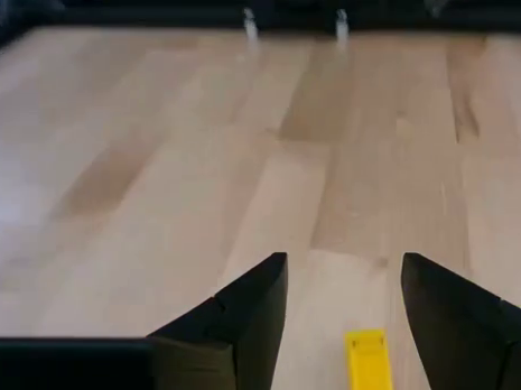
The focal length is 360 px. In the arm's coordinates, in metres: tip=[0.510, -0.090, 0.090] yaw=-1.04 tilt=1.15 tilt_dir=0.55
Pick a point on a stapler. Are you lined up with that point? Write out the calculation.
Stapler: at (366, 364)
Spot straight below the gripper: (337, 377)
Error right in the image ≈ 0.012 m
Error up in the image ≈ -0.001 m
Image right, in the arm's axes = (cos(yaw), sin(yaw)) = (cos(-1.04), sin(-1.04)) = (0.506, -0.862)
Image up, in the arm's axes = (-sin(yaw), cos(yaw)) = (0.862, 0.506)
Move = error right · image right + error up · image up = 0.012 · (0.506, -0.862) + (-0.001) · (0.862, 0.506) = (0.005, -0.011) m
Goal = tip + move = (0.510, -0.090) + (0.005, -0.011) = (0.515, -0.101) m
Length of the move = √(0.005² + (-0.011)²) = 0.012 m
Lined up (within 0.02 m)? 0.012 < 0.02, so yes
